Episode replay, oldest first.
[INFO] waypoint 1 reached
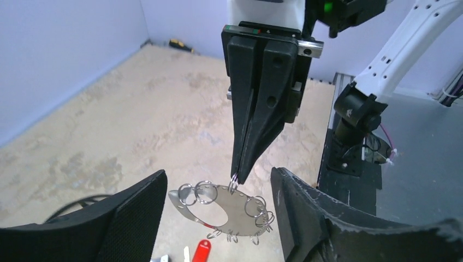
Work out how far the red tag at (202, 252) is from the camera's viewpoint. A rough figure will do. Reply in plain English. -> 39 cm, roughly.
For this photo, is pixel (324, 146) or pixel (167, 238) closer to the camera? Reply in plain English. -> Pixel (167, 238).
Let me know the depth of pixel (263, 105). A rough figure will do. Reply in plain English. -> Looks like 19 cm.
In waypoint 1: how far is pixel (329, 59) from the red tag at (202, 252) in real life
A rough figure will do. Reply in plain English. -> It comes to 66 cm.
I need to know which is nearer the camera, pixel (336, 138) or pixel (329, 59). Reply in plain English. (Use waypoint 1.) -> That would be pixel (336, 138).
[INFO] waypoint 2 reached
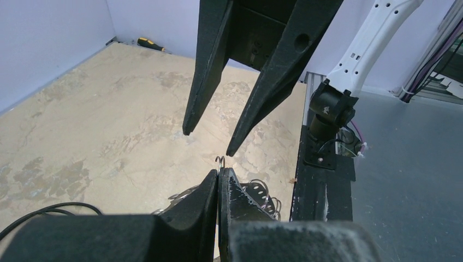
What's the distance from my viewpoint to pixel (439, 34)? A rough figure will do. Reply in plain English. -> Close to 59 cm.
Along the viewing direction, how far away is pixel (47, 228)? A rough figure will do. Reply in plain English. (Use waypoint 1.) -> 5 cm.
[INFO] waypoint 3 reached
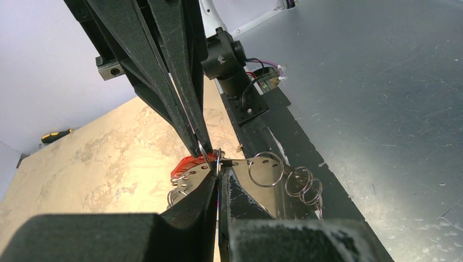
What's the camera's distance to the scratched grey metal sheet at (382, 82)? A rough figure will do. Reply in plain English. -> About 41 cm.
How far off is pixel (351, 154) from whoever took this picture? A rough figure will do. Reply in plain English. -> About 35 cm.
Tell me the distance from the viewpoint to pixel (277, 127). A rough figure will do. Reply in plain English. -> It's roughly 44 cm from the lens.
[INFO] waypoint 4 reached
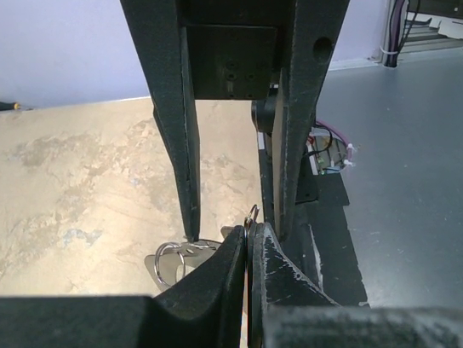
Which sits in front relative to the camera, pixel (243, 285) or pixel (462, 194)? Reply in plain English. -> Should be pixel (243, 285).
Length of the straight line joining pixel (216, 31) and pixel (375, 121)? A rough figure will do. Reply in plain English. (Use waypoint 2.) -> About 64 cm, straight-line.
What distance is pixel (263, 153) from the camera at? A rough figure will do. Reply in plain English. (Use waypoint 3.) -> It's 41 cm away.
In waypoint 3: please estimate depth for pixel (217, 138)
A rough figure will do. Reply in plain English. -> Its depth is about 49 cm.
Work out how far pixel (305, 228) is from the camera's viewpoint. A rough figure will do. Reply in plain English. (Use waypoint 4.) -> 50 cm or so.
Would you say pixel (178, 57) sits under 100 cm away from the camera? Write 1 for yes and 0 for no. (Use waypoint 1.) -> 1
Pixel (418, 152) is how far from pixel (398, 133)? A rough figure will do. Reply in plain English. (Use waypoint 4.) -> 5 cm or so.
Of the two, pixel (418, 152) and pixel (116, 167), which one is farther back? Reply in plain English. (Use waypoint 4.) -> Probably pixel (116, 167).
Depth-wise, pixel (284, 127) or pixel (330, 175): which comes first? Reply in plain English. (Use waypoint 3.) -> Pixel (330, 175) is closest.
